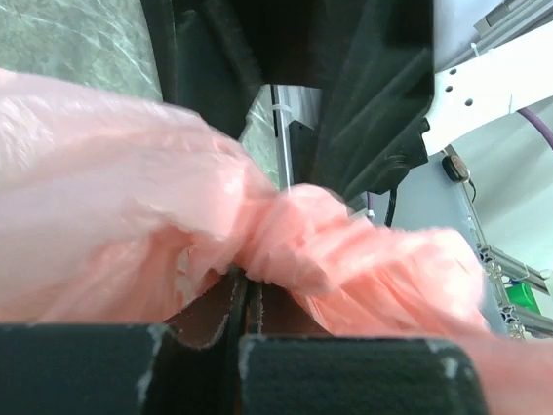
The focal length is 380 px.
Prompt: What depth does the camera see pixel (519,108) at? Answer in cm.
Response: Roughly 34.3 cm.

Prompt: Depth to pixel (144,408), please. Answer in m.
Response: It's 0.034 m away.

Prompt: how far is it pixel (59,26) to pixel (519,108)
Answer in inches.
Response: Best guess: 16.4 in.

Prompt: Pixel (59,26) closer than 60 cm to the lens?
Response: yes

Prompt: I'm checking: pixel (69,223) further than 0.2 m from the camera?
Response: no

